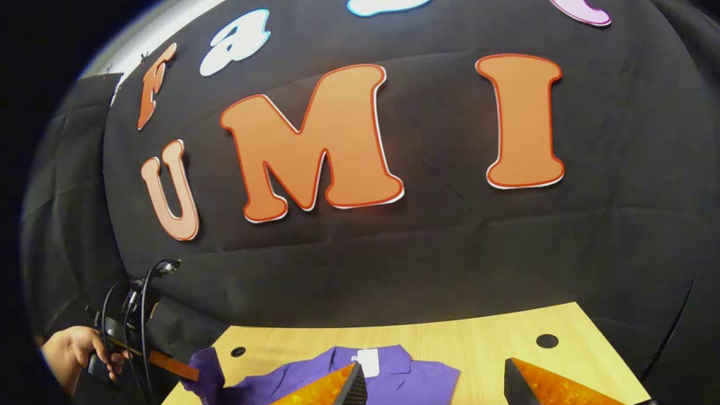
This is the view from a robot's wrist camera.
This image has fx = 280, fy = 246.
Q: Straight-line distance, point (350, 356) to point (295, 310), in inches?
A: Best guess: 8.1 inches.
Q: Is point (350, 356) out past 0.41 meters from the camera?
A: yep
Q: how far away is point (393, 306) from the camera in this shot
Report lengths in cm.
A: 60.9 centimeters from the camera.
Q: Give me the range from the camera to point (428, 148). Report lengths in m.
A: It's about 0.460 meters away.
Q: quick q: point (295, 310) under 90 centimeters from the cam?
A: yep
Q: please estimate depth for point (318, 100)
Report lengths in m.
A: About 0.464 meters from the camera.
